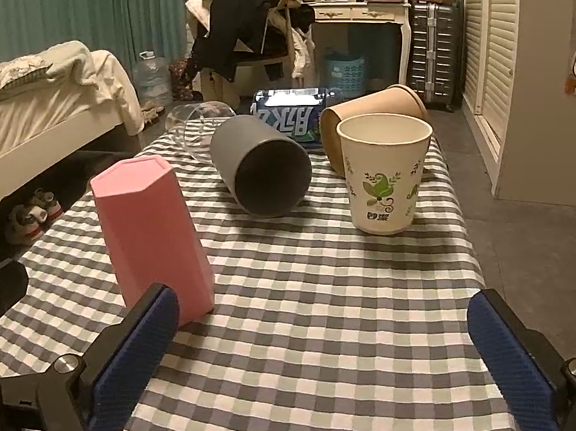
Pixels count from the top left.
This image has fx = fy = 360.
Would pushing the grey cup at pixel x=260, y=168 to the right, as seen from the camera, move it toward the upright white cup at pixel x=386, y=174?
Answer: yes
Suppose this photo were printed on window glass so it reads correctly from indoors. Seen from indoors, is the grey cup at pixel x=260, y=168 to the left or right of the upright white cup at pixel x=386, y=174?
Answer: left
